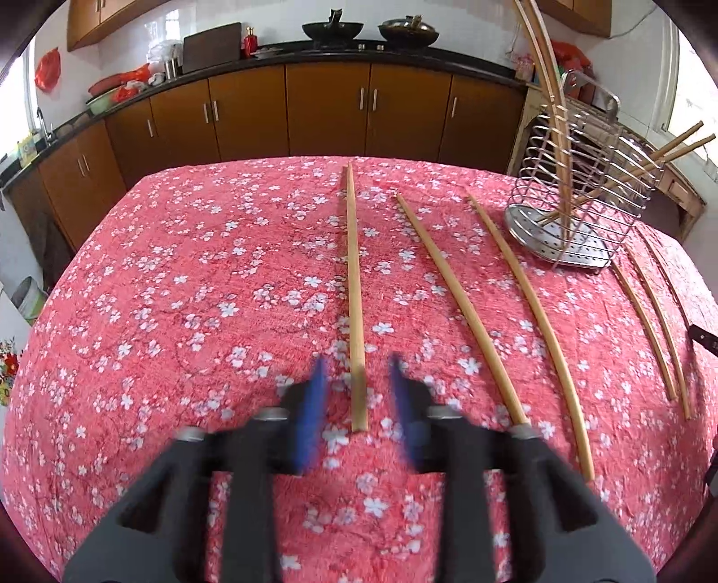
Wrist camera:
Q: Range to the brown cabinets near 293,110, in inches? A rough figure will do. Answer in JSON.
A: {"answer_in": 42}
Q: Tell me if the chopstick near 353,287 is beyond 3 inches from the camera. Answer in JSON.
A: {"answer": true}
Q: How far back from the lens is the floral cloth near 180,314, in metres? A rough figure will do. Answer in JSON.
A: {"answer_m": 0.15}
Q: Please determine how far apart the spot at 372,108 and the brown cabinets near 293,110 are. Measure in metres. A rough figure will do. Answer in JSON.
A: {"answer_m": 0.37}
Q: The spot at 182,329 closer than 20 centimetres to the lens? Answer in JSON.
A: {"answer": true}
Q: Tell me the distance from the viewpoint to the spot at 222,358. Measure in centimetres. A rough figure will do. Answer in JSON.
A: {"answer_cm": 13}
